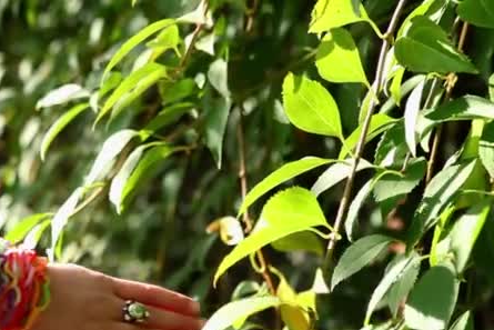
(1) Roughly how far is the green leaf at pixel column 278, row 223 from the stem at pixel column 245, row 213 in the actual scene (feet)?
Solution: About 0.8 feet, straight-line.
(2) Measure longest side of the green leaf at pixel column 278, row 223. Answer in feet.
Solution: Roughly 0.4 feet at its longest.
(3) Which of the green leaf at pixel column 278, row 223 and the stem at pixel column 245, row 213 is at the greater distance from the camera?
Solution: The stem is further.
